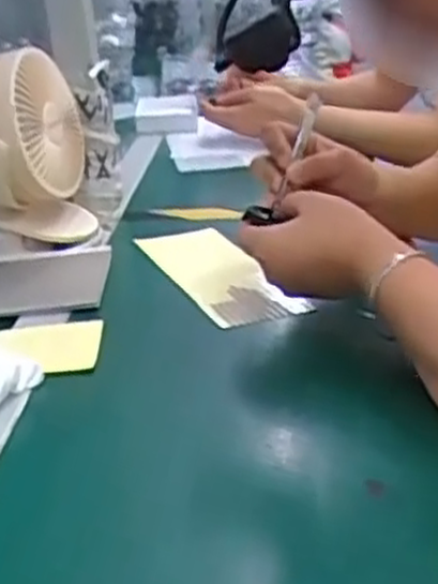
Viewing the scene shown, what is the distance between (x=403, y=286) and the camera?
54.8 cm

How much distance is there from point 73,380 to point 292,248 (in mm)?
186

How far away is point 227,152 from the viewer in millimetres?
1242

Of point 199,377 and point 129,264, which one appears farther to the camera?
point 129,264

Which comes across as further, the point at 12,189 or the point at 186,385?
the point at 12,189

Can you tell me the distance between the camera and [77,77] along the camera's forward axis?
35.56 inches

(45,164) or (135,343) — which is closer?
(135,343)

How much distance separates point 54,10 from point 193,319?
15.57 inches

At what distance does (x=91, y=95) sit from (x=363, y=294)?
0.421 metres

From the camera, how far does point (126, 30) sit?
1903 millimetres

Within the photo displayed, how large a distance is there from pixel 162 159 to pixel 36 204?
0.417 m

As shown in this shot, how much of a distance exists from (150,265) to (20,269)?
0.133 m

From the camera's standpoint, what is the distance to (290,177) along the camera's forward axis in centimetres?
71.6

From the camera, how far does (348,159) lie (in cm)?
73.0

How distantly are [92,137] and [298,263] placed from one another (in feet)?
1.264

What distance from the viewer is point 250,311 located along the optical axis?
0.694 metres

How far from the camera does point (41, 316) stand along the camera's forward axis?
70.5cm

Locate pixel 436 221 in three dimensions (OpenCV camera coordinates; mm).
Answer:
(216, -69, 841)

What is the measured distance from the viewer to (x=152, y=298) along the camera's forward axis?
0.706m

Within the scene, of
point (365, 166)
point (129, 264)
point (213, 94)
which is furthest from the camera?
point (213, 94)

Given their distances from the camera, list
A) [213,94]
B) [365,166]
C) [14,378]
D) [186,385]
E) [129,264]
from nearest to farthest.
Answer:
1. [14,378]
2. [186,385]
3. [365,166]
4. [129,264]
5. [213,94]

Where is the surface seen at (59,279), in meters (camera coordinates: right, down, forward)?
(-0.156, -0.011, 0.840)

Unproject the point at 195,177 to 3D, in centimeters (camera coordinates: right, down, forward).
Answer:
(-3.2, -15.5, 118.9)
